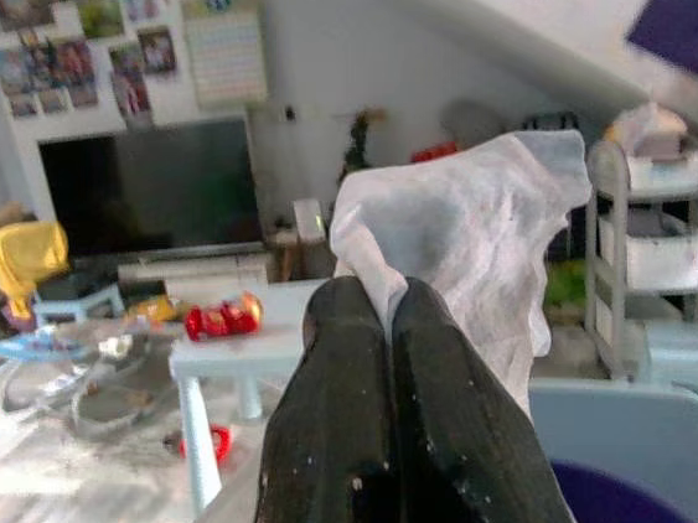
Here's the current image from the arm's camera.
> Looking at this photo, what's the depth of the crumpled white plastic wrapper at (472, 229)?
12.3 cm
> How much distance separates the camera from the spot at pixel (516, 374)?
11.9 cm
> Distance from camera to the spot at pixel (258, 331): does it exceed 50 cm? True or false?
true
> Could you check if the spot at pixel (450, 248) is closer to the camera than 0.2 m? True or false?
true
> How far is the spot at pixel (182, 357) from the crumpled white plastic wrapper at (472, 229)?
111.1 cm
